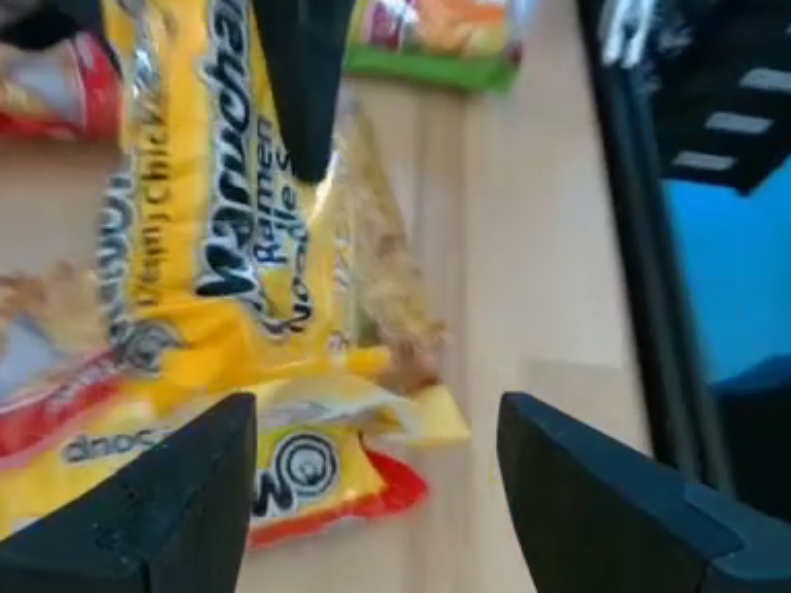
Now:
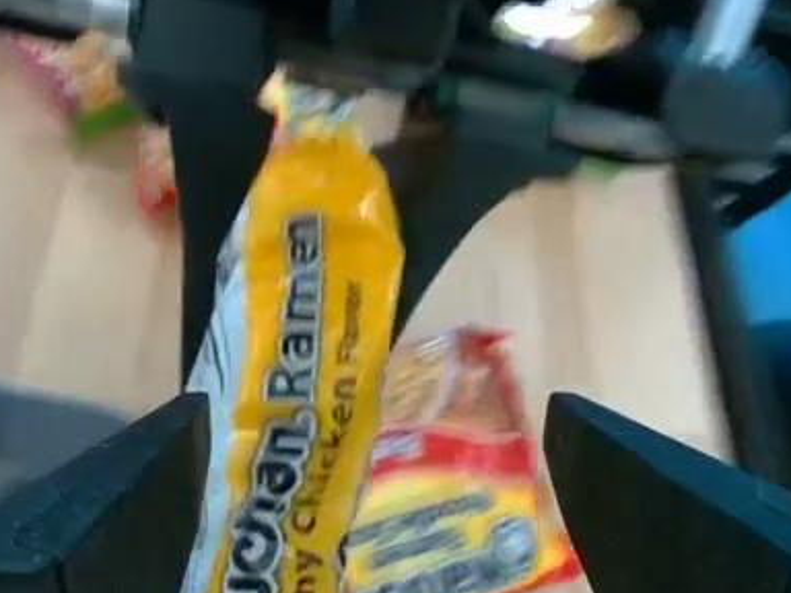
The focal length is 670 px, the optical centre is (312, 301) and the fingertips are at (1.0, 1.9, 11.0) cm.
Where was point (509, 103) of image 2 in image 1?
out of view
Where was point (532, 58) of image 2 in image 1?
out of view
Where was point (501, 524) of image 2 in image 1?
[290, 439]
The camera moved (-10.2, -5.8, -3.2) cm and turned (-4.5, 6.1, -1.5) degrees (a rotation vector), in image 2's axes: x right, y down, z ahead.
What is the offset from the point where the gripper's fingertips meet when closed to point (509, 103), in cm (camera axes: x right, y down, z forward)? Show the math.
In image 1: out of view, so can't triangulate
Depth ≈ 14.6 cm
Right of the camera = (x - centre x) · depth / focal length = (509 - 312) · 14.6 / 670 = 4.3 cm
Down from the camera = (y - centre y) · depth / focal length = (103 - 301) · 14.6 / 670 = -4.3 cm
From the fingertips = (right, down, depth) - fingertips = (4.3, -4.3, 14.6) - (1.0, 1.9, 11.0) = (3.3, -6.2, 3.6) cm
Between the fingers? no
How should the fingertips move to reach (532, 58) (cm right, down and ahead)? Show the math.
In image 1: out of view, so can't triangulate
Depth ≈ 14.4 cm
Right of the camera = (x - centre x) · depth / focal length = (532 - 312) · 14.4 / 670 = 4.7 cm
Down from the camera = (y - centre y) · depth / focal length = (58 - 301) · 14.4 / 670 = -5.2 cm
From the fingertips = (right, down, depth) - fingertips = (4.7, -5.2, 14.4) - (1.0, 1.9, 11.0) = (3.7, -7.1, 3.4) cm
Between the fingers? no
